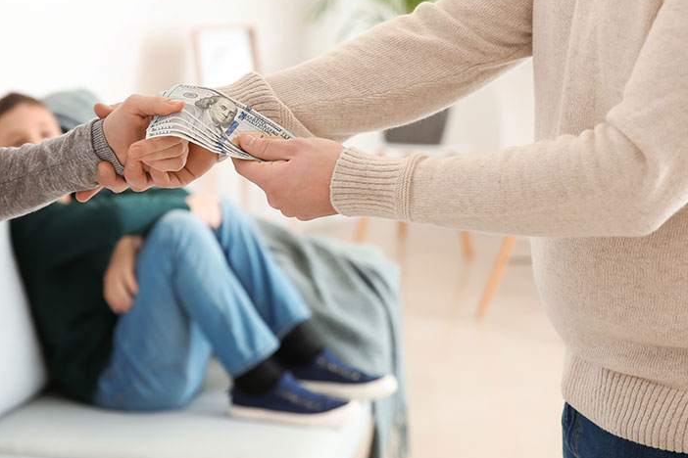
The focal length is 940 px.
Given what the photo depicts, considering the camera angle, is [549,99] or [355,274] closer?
[549,99]

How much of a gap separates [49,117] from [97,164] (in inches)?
43.9

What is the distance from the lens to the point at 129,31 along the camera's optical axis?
3200 mm

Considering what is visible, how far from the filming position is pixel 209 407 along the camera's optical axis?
6.90 ft

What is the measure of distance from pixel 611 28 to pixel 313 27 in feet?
12.9

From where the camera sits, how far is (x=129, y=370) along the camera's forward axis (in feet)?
6.58

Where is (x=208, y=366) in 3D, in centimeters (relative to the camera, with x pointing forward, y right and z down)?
(226, -33, 33)

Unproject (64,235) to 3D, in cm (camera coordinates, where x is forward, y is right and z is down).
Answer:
(205, -62, 1)

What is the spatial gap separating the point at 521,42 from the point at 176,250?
3.68 feet

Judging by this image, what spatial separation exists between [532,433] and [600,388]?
1923mm

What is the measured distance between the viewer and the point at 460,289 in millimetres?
4170

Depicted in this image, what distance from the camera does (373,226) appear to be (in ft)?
16.5

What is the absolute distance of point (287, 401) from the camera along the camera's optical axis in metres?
2.03

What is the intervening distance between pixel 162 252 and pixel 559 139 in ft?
4.40

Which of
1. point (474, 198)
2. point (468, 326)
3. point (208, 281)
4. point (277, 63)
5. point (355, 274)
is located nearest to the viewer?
point (474, 198)

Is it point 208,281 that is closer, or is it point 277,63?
point 208,281

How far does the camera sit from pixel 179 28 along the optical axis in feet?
11.6

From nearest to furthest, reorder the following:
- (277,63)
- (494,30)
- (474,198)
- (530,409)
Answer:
(474,198) → (494,30) → (530,409) → (277,63)

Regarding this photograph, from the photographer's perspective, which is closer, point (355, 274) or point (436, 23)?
point (436, 23)

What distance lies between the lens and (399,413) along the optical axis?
2.51 m

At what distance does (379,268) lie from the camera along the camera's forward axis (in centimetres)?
254

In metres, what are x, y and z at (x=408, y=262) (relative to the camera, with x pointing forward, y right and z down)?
(4.51, 0.31, 0.16)

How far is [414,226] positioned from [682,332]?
13.9 feet
